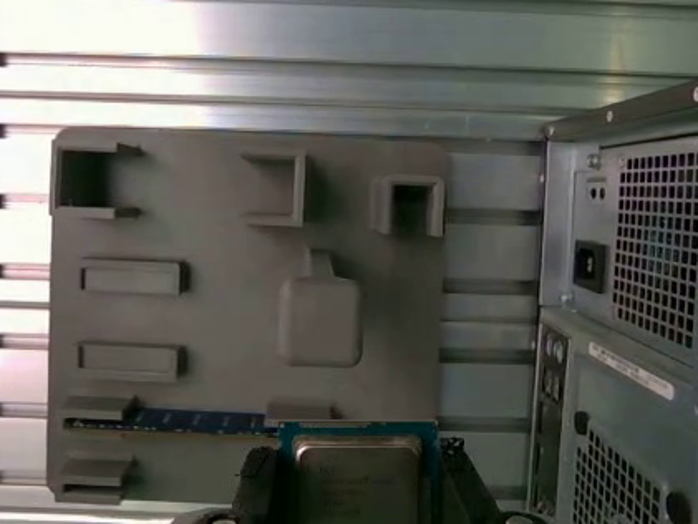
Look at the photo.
Need depth of the long memory stick located at 204,422 from the camera.
A: 14.1 in
B: 7.3 in
C: 2.0 in
D: 3.8 in
=> A: 14.1 in
I'm trying to figure out if the point at 539,451 or the cpu located at 355,504 is closer to the camera. Which?
A: the cpu located at 355,504
B: the point at 539,451
=> A: the cpu located at 355,504
From this vantage point, how far off is the point at 531,450?
A: 30.2 in
B: 21.2 in
C: 14.9 in
=> C: 14.9 in
Would you say the point at 675,415 or the point at 184,496 is farther from the camera?
A: the point at 184,496
B: the point at 675,415
=> A: the point at 184,496
Distance of the point at 37,75 from the lens?
A: 20.7 in
B: 13.9 in
=> B: 13.9 in
Estimate depth: the point at 80,22.
A: 13.8 in
B: 20.8 in
=> A: 13.8 in
How much is the distance from the point at 184,496 to the long memory stick located at 204,422?
A: 2.0 in
B: 4.0 in
=> A: 2.0 in
How far from the camera would you say the point at 184,397 is?
A: 14.5 in
B: 26.4 in
C: 48.0 in
D: 8.0 in
=> A: 14.5 in
